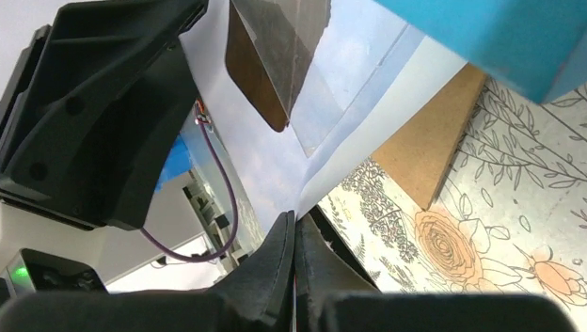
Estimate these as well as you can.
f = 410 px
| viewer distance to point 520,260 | 14.5 centimetres |
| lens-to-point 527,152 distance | 12.2 centimetres |
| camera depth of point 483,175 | 14.3 centimetres |
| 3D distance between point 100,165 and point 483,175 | 18.2 centimetres |
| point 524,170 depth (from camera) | 12.6 centimetres |
